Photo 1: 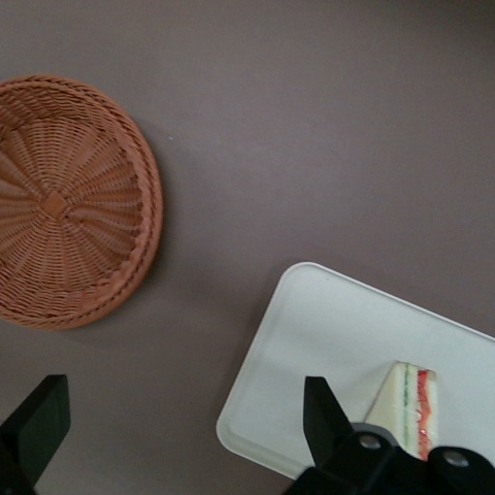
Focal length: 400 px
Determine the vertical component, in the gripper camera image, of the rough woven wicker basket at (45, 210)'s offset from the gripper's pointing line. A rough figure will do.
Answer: up by 48 mm
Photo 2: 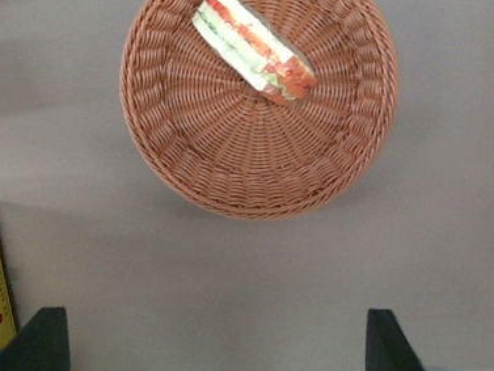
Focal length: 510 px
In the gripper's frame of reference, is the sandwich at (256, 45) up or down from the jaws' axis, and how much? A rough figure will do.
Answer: up by 100 mm
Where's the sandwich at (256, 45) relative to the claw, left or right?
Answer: right
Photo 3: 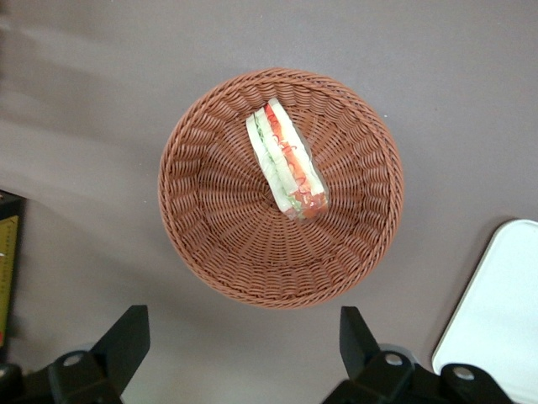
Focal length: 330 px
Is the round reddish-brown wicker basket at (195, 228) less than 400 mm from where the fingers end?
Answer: yep
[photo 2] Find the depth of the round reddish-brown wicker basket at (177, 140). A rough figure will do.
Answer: 591 mm
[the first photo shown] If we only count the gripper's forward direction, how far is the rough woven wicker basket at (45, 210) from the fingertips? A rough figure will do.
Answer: 353 mm
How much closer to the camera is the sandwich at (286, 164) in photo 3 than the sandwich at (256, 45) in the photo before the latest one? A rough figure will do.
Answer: 143 mm
